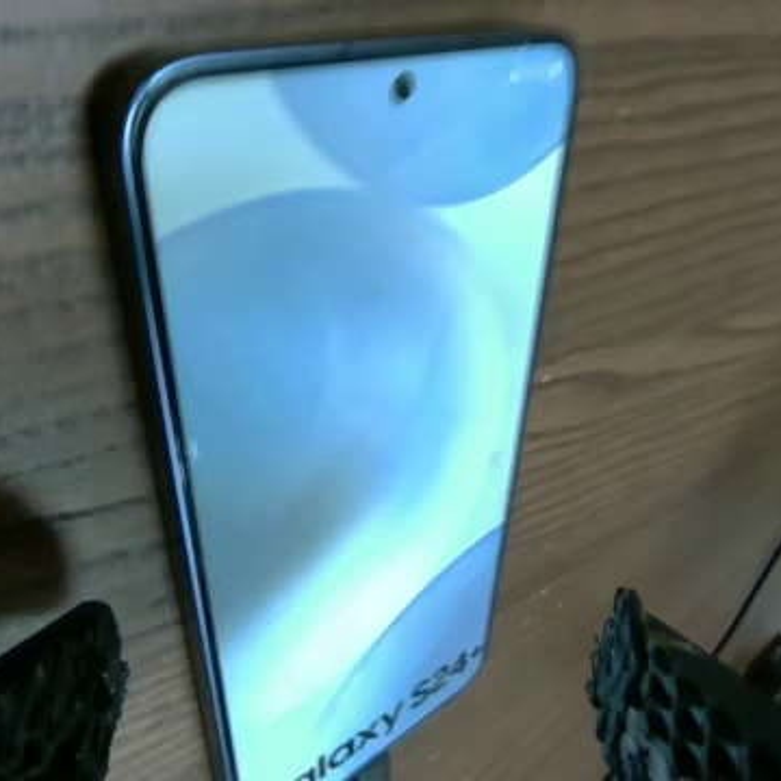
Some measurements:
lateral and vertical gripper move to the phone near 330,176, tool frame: left by 4 millimeters, up by 58 millimeters
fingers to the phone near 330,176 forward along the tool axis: 20 millimeters
